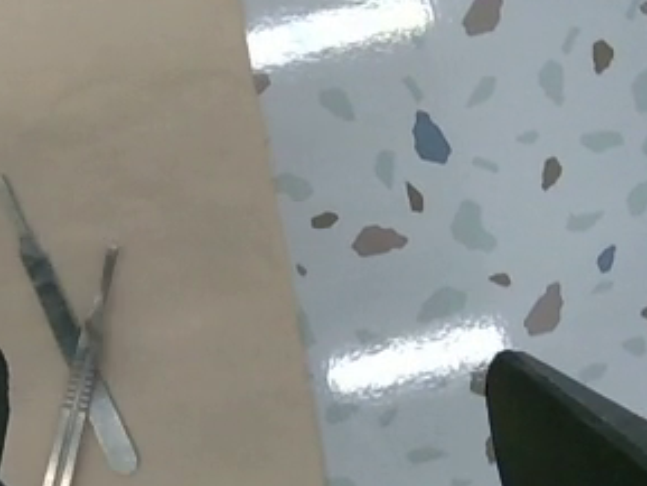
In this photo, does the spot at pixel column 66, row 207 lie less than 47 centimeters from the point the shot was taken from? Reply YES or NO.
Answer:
YES
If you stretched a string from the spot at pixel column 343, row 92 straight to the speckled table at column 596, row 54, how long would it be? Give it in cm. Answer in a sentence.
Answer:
Measured point to point, the spot at pixel column 343, row 92 and the speckled table at column 596, row 54 are 9.9 centimeters apart.
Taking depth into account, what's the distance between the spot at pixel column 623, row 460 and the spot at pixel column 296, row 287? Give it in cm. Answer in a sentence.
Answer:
The real-world distance between the spot at pixel column 623, row 460 and the spot at pixel column 296, row 287 is approximately 25.0 centimeters.
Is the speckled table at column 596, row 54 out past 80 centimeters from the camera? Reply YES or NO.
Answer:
NO
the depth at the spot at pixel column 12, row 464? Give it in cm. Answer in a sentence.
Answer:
The depth of the spot at pixel column 12, row 464 is 33.5 centimeters.
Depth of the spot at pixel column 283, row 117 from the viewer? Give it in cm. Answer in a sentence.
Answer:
The camera sees the spot at pixel column 283, row 117 at a depth of 34.0 centimeters.
